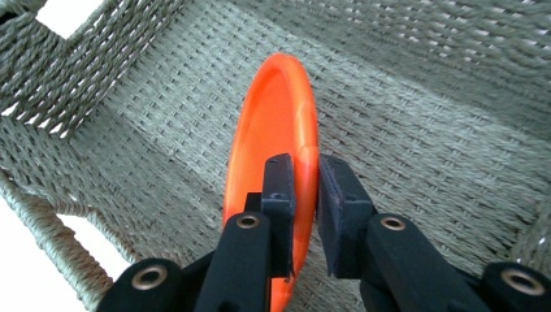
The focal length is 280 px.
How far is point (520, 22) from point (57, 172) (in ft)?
1.079

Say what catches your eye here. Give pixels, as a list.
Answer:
- round orange plastic plate [277, 137]

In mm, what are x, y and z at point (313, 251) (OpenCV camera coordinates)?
(29, 70, 209)

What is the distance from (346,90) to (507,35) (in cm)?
11.1

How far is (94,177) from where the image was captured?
0.845 ft

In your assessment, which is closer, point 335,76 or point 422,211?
point 422,211

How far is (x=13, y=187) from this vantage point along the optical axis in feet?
0.489

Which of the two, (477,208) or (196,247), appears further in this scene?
(196,247)

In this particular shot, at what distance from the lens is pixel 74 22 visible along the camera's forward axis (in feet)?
1.207

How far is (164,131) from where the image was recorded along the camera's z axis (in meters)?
0.276

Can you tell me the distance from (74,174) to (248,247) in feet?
0.752

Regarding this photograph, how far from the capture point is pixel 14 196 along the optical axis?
144 millimetres

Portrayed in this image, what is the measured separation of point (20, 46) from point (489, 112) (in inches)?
14.52

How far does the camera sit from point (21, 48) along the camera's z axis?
0.226 metres

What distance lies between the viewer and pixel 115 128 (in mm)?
289

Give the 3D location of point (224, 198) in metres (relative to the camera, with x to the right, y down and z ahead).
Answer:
(-0.039, 0.032, 0.220)

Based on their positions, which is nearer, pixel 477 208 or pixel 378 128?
pixel 477 208

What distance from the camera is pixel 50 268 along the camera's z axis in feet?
0.875
